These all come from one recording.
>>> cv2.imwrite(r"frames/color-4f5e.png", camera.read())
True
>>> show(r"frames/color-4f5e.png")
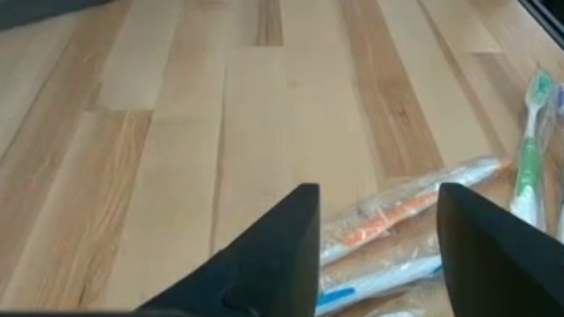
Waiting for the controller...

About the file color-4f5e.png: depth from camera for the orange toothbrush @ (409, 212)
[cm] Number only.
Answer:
27.7
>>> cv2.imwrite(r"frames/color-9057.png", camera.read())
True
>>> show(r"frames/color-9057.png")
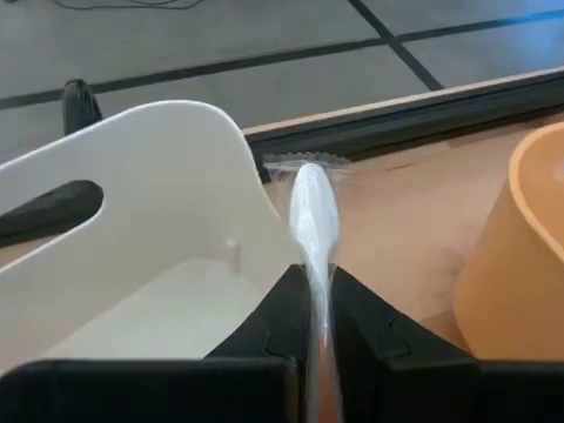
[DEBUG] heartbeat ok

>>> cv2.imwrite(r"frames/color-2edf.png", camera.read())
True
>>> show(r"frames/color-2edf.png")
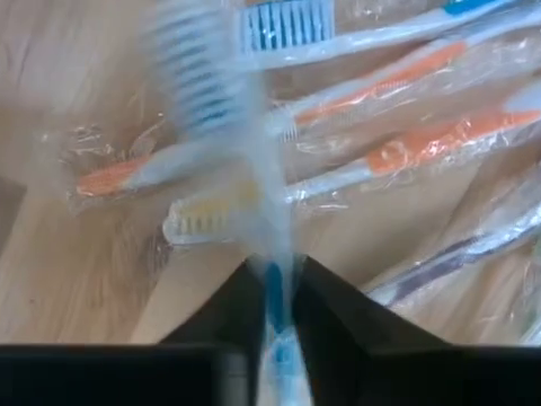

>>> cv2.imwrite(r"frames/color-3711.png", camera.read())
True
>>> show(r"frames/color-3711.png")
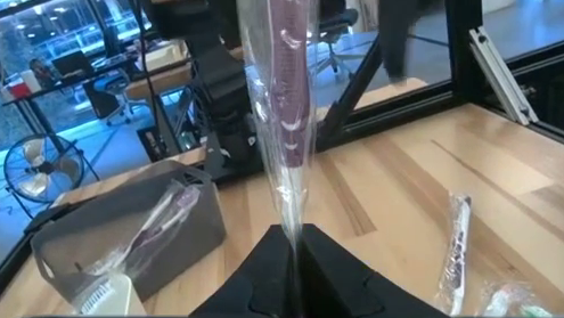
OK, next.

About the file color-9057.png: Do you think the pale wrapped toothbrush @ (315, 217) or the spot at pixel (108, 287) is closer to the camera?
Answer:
pale wrapped toothbrush @ (315, 217)
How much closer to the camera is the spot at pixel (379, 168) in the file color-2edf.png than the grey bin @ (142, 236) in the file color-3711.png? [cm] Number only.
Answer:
29.2
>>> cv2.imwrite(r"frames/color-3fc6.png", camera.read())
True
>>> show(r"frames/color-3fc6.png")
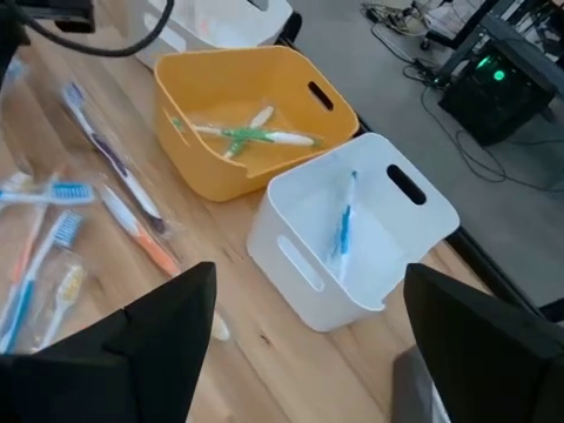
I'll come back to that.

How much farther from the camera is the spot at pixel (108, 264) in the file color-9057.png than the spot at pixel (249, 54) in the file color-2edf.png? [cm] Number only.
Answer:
6.1
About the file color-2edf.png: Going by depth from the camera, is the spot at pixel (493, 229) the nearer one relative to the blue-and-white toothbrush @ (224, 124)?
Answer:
Nope
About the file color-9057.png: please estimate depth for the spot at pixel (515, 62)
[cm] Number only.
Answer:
189.0
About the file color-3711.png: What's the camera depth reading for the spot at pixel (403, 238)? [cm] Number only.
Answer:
36.1
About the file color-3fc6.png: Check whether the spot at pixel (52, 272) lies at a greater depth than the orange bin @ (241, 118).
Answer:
Nope
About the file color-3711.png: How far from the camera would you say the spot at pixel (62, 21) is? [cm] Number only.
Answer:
366.7
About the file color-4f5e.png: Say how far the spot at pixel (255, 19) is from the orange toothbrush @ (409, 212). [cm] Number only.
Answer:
24.1
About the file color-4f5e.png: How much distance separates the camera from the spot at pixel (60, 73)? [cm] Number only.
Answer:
38.5
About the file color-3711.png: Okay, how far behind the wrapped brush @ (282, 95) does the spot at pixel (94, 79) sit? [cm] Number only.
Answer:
374.6
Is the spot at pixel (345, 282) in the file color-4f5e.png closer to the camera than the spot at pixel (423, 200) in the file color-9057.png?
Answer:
Nope
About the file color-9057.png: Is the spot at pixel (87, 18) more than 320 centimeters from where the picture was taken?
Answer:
Nope
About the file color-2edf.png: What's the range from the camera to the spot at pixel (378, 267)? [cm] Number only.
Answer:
13.3
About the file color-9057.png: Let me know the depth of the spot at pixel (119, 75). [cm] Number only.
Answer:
170.3
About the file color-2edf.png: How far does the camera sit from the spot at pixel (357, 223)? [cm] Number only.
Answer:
12.7
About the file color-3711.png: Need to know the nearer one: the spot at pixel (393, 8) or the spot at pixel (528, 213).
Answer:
spot at pixel (393, 8)
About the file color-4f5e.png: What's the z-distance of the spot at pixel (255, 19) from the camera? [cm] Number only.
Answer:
44.5
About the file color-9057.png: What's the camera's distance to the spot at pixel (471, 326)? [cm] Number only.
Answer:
14.9
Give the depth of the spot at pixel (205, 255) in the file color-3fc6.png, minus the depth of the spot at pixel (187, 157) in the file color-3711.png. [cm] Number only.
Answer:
-35.9
